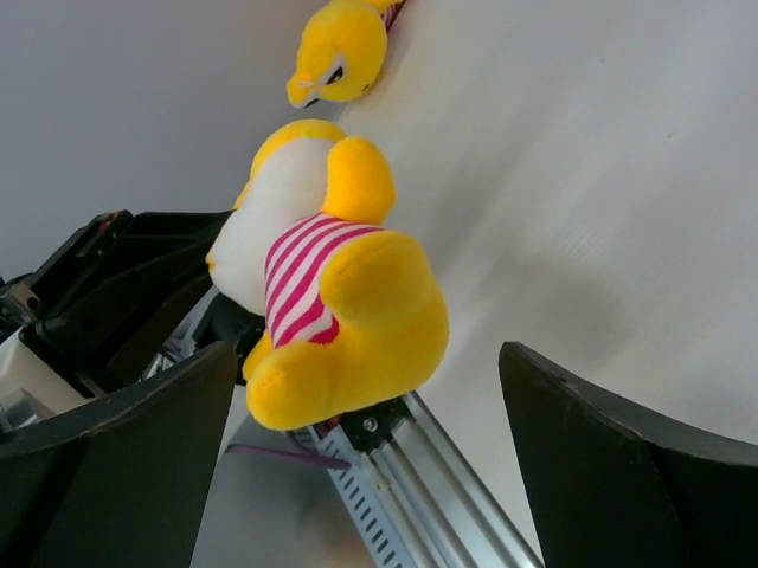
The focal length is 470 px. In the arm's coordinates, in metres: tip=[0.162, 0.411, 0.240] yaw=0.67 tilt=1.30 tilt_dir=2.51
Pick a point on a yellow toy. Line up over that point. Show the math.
Yellow toy: pixel (344, 44)
Spot straight below the gripper: (602, 396)
Offset right in the image ≈ -0.168 m
Offset up in the image ≈ 0.350 m
Image right, in the arm's axes = (cos(yaw), sin(yaw)) = (cos(0.67), sin(0.67)) = (0.784, 0.621)
Image up, in the arm's axes = (-sin(yaw), cos(yaw)) = (-0.621, 0.784)
Move = offset right × image right + offset up × image up = -0.168 × (0.784, 0.621) + 0.350 × (-0.621, 0.784) = (-0.349, 0.170) m
Goal = tip + move = (0.162, 0.411) + (-0.349, 0.170) = (-0.187, 0.581) m
Length of the move = √((-0.349)² + 0.170²) = 0.388 m
Lined up to begin with (within 0.02 m)? 0.388 ≥ 0.02, so no
